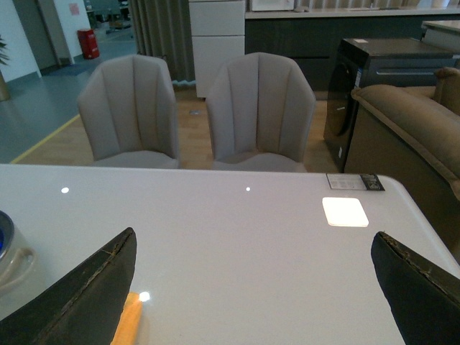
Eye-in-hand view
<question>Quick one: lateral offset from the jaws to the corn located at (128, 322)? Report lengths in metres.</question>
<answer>Left by 0.152 m</answer>
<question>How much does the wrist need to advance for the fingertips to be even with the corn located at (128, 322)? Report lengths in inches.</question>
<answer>6.6 in</answer>
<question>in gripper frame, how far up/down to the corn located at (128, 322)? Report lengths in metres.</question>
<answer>Down by 0.309 m</answer>
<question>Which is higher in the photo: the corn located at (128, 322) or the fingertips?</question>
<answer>The fingertips</answer>
